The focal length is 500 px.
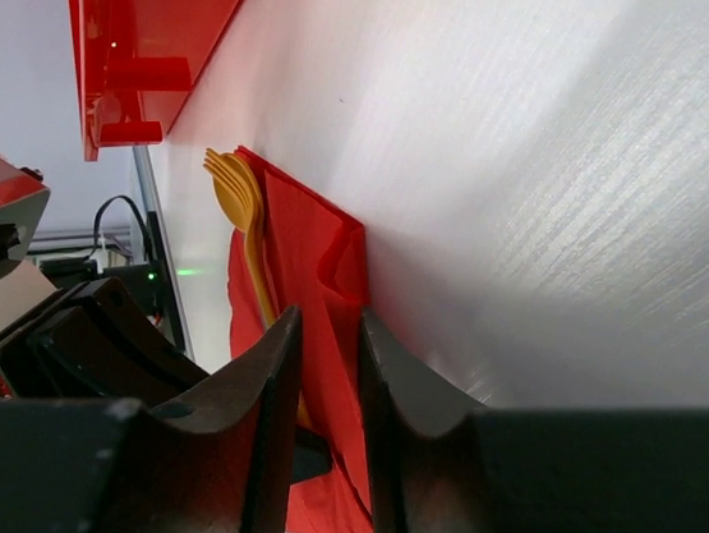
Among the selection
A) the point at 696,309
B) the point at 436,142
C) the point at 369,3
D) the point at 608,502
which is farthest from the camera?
the point at 369,3

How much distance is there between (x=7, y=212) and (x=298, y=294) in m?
0.116

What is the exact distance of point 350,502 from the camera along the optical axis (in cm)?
19.8

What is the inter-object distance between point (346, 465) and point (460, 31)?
16.0 cm

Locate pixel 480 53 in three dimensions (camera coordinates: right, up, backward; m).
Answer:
(0.031, 0.052, -0.121)

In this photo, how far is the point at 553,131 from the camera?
4.15 inches

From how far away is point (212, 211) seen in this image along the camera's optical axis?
0.362 m

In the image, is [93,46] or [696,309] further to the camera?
[93,46]

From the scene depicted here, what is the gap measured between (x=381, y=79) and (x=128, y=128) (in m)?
0.360

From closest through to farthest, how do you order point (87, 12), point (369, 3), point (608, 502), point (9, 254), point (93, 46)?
point (608, 502) < point (369, 3) < point (9, 254) < point (87, 12) < point (93, 46)

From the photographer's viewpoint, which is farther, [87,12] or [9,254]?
[87,12]

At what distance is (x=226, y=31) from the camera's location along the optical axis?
0.960 ft

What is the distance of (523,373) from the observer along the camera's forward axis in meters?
0.120

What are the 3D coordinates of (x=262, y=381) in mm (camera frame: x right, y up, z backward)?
(-16, -20, -87)

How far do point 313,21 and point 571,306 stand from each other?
0.495 ft

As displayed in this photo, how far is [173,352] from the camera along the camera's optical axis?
0.214 m

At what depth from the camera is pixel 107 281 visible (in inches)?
7.97

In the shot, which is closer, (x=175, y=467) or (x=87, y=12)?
(x=175, y=467)

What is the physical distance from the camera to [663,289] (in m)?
0.090

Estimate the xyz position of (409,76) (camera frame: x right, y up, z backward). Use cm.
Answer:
(1.6, 5.6, -14.6)

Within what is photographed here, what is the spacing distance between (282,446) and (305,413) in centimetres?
14.4

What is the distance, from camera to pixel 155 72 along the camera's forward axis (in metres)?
0.318

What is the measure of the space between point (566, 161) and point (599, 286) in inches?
1.03
